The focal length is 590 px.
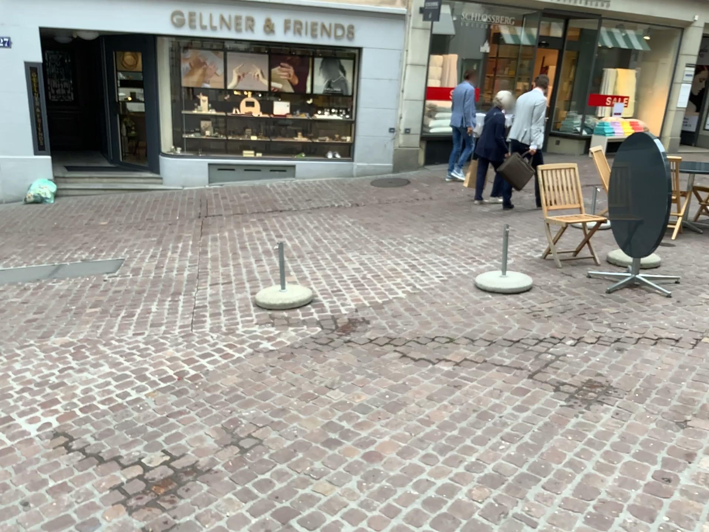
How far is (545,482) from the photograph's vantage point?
2406 mm

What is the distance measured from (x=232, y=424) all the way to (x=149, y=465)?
0.46 meters

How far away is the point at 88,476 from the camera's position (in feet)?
8.36

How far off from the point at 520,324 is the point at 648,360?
87cm

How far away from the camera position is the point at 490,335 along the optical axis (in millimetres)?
3984

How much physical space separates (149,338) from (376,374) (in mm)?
1671

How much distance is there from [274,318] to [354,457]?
194cm

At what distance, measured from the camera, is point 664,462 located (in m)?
2.52

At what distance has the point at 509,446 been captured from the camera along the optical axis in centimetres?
267

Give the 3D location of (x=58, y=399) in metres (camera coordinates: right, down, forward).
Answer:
(-1.59, 0.73, 3.26)

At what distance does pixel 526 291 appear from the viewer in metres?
4.83

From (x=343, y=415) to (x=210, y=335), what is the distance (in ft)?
4.90

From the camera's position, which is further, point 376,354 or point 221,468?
point 376,354

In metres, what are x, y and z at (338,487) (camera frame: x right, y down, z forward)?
(-0.04, 0.89, 2.39)

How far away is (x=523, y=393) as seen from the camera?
3154 mm

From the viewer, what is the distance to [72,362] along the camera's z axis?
3730 millimetres

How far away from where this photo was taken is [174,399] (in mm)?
3215

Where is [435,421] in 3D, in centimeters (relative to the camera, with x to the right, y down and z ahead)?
(42, 76, 290)

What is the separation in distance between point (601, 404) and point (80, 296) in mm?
4071
